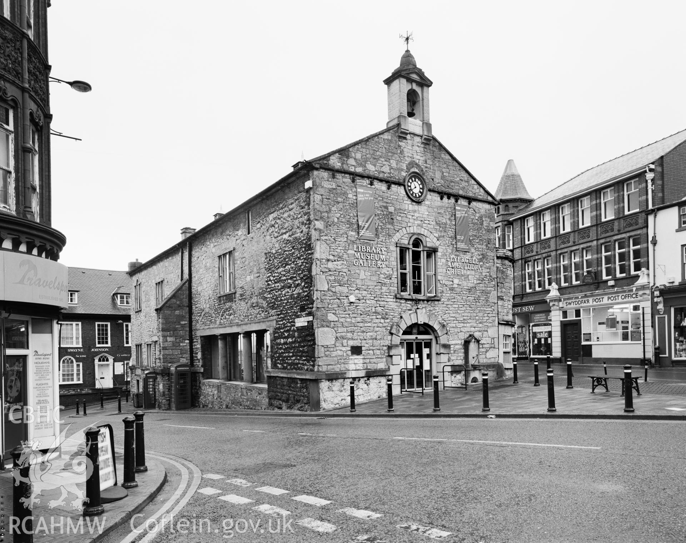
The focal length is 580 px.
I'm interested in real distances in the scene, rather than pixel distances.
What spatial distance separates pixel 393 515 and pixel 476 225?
18679 millimetres

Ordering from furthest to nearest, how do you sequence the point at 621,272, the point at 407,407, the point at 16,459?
the point at 621,272 → the point at 407,407 → the point at 16,459

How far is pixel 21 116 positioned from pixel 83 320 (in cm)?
4071

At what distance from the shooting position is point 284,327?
20594 millimetres

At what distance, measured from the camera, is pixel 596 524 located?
538 cm

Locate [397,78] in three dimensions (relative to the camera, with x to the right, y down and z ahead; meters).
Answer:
(2.07, -7.27, 21.67)

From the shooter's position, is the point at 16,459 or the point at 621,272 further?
the point at 621,272

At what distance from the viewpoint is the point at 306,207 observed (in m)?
19.3

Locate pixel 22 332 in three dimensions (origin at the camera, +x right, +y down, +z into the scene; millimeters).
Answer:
(-5729, 1088, 10281)

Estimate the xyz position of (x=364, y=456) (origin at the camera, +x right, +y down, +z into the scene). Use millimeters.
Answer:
(359, 3017, 9391)

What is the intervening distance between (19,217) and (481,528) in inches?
343

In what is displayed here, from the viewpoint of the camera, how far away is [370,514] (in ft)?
20.1

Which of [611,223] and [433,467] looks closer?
[433,467]

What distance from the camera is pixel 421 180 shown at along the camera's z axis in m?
21.8

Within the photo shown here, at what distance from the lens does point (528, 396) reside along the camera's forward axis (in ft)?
56.3

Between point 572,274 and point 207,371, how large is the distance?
24.3 meters

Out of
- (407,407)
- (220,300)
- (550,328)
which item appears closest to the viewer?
(407,407)

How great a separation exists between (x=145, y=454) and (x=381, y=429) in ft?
16.3

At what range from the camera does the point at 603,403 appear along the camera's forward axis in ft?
47.2

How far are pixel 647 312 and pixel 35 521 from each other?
3230 cm

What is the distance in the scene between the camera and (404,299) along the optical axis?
2077 cm

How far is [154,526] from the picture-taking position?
247 inches

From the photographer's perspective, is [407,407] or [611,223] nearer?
[407,407]
